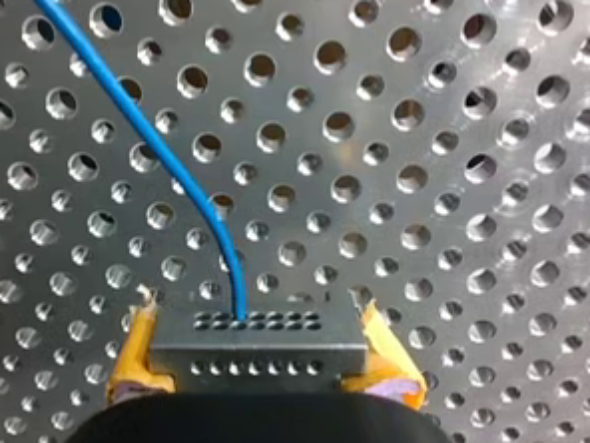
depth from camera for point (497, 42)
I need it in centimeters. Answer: 17.3 centimetres
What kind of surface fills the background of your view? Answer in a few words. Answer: A metal sheet full of holes
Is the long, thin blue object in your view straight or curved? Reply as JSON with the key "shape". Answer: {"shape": "curved"}
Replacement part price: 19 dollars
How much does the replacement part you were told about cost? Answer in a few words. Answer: 19 dollars
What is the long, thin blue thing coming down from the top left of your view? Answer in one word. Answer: Cable
